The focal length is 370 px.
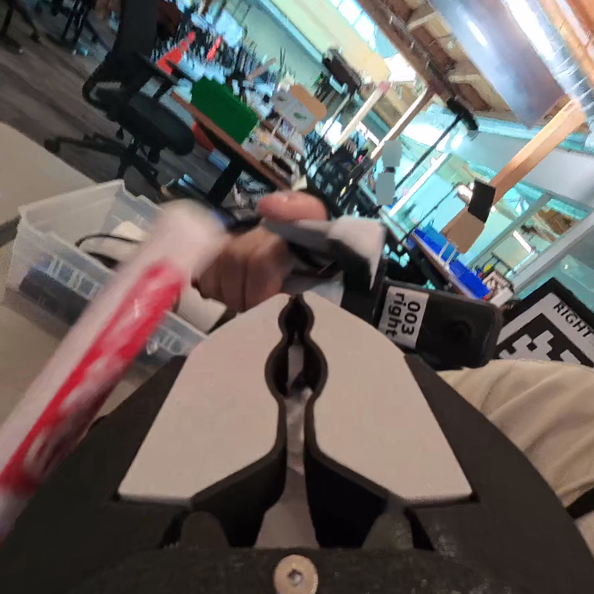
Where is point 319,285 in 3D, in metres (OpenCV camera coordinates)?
(0.013, -0.005, 0.210)

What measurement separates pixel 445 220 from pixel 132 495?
5.091 metres

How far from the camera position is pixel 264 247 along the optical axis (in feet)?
0.735

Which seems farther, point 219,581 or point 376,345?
point 376,345

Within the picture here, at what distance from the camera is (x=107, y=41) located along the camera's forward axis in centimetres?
434.1

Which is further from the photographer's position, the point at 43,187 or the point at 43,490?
the point at 43,187

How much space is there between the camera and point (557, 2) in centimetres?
316.4

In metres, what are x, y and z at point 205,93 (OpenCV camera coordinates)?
(-0.381, -0.844, 1.625)

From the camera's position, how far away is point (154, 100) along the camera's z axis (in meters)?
2.246

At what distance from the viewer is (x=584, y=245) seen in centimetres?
445.5

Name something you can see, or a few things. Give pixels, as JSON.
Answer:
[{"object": "clear plastic bin", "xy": [66, 246]}]

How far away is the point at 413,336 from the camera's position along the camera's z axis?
0.256m

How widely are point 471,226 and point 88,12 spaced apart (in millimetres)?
4051

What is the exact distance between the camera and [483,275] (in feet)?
12.181

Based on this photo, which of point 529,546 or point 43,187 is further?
point 43,187

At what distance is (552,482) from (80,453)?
50.1 cm

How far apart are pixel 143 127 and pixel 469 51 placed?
3.478m

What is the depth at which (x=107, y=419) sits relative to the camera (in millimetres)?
76
